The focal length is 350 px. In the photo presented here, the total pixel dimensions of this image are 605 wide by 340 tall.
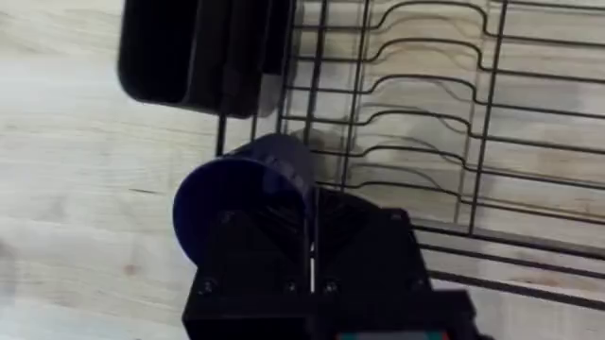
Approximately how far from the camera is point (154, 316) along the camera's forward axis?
359mm

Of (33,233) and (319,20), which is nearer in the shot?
(319,20)

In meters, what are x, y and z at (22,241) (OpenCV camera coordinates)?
(-0.317, 0.085, 0.385)

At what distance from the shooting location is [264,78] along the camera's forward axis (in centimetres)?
32.8

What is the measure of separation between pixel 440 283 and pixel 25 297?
44.3cm

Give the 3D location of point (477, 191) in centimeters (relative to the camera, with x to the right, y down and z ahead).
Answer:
(14.4, 2.2, 29.1)

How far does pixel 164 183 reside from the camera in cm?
35.1

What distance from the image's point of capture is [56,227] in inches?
14.80

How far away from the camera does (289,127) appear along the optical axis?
0.325 metres

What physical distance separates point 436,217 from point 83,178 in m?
0.359

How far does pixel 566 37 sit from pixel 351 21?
0.581 ft

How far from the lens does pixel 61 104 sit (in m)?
0.370

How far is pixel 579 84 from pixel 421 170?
0.143m

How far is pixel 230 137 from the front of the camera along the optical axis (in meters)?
0.338

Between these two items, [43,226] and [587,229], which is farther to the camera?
[43,226]

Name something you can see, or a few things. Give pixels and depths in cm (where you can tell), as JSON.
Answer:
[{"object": "black wire rack", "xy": [444, 104]}, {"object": "black utensil holder", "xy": [184, 47], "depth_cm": 26.5}, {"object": "dark blue cup", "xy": [246, 194]}]

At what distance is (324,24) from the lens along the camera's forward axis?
31.7 centimetres

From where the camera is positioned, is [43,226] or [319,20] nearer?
[319,20]
